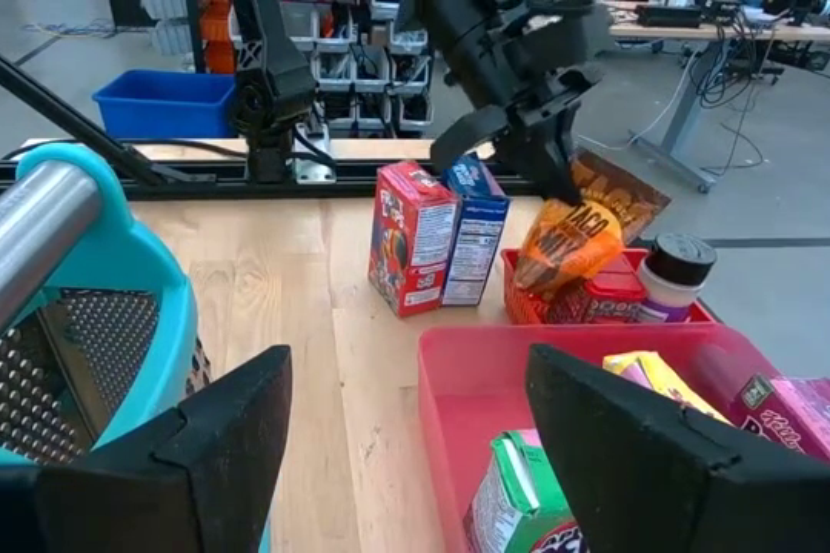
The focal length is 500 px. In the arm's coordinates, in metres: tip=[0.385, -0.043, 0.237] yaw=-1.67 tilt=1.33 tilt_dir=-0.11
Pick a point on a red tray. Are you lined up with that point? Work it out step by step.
Red tray: pixel (564, 358)
Where the gripper would land if lowered vertically: below the image
Offset right in the image: about 0.029 m
Offset up in the image: about -0.009 m, after correcting for the viewing angle (in raw pixels, the point is above the landing spot)
Image right, in the arm's axes = (cos(yaw), sin(yaw)) = (cos(-1.67), sin(-1.67)) = (-0.099, -0.995)
Image up, in the arm's axes = (-sin(yaw), cos(yaw)) = (0.995, -0.099)
Move = offset right * image right + offset up * image up = 0.029 * (-0.099, -0.995) + (-0.009) * (0.995, -0.099) = (-0.012, -0.028) m
Goal = tip + move = (0.385, -0.043) + (-0.012, -0.028) = (0.373, -0.071) m
Distance to move = sqrt((-0.012)^2 + (-0.028)^2) = 0.030 m
Lined up (within 0.02 m)? 0.030 >= 0.02, so no
